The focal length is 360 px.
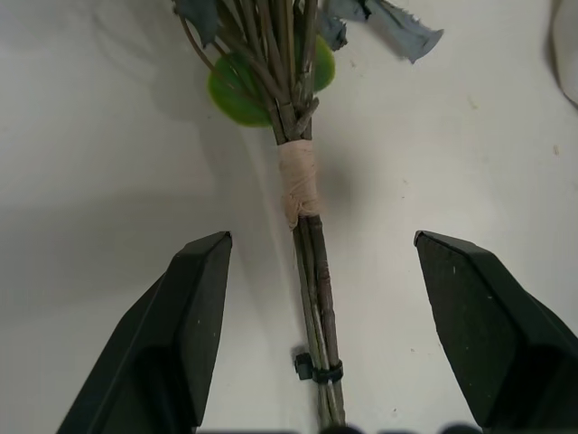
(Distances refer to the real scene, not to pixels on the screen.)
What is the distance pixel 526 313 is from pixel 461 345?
19 mm

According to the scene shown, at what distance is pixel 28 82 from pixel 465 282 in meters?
0.13

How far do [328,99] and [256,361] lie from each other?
0.10 meters

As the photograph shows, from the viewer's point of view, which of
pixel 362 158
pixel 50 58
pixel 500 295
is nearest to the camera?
pixel 500 295

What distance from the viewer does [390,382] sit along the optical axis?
0.14 m

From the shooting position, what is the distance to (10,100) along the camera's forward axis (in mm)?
104

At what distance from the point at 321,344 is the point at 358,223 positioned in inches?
1.86

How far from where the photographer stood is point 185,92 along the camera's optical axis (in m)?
0.12

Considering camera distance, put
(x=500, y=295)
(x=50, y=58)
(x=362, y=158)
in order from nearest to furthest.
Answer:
(x=500, y=295)
(x=50, y=58)
(x=362, y=158)

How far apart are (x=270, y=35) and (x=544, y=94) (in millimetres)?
147

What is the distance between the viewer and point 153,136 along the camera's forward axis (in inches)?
4.56

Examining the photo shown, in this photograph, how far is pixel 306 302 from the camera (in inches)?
4.87

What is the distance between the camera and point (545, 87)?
0.565 feet

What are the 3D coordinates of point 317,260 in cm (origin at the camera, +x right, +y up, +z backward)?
(0.9, -1.4, -11.9)

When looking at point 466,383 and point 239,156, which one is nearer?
point 466,383

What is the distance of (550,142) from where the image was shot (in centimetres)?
17.5

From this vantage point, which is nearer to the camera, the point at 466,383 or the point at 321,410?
the point at 466,383

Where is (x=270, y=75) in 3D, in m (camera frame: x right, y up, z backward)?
(-0.006, 0.044, -0.108)

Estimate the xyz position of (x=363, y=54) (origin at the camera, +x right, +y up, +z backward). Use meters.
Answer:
(0.029, 0.065, -0.139)

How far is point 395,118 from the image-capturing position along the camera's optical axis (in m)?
0.14

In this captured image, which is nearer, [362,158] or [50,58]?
[50,58]

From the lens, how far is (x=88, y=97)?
11.0cm

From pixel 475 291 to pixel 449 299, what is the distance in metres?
0.01
